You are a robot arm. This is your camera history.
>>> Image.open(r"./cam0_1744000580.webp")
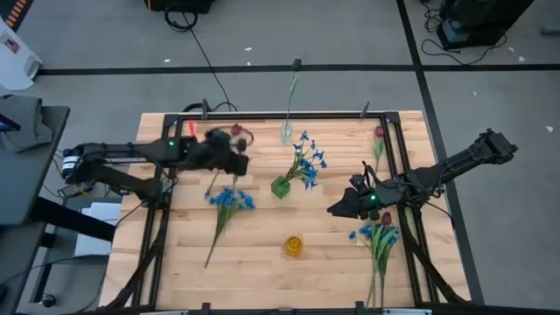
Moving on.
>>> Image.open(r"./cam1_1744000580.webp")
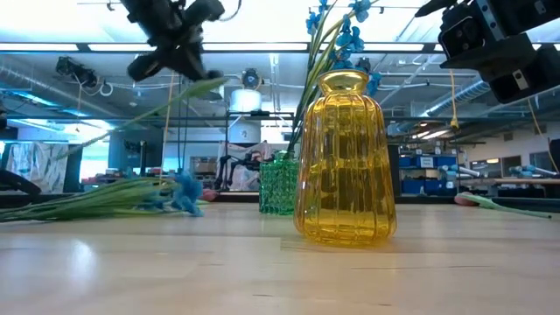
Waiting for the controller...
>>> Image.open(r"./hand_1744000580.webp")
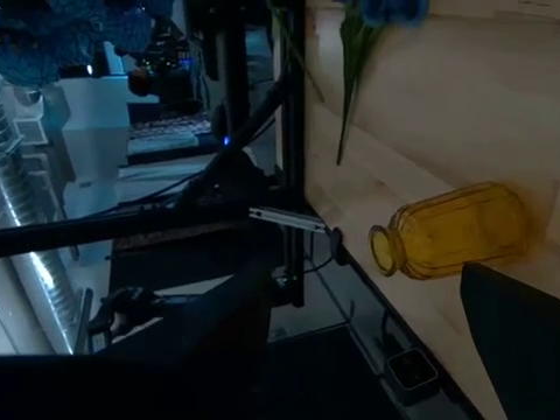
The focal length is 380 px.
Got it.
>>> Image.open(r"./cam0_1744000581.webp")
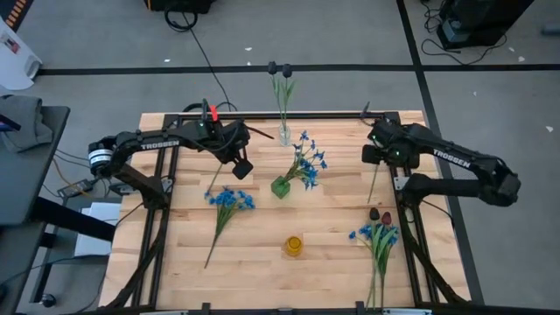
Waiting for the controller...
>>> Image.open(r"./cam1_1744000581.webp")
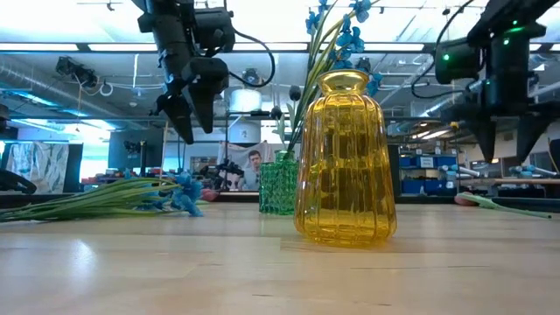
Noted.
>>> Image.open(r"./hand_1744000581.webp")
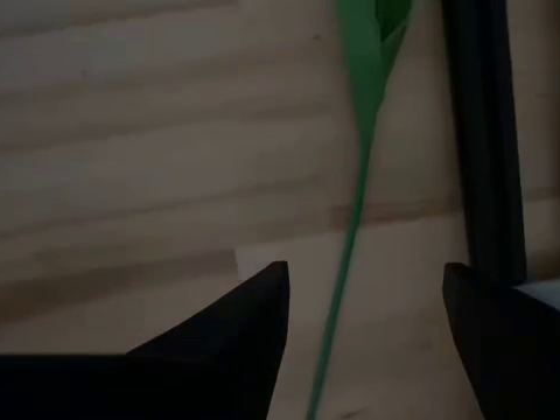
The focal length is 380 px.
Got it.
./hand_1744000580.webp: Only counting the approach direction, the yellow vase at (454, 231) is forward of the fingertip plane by 141 millimeters.
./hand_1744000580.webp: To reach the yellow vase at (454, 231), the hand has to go right.
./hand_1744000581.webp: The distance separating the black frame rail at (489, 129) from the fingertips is 99 millimeters.
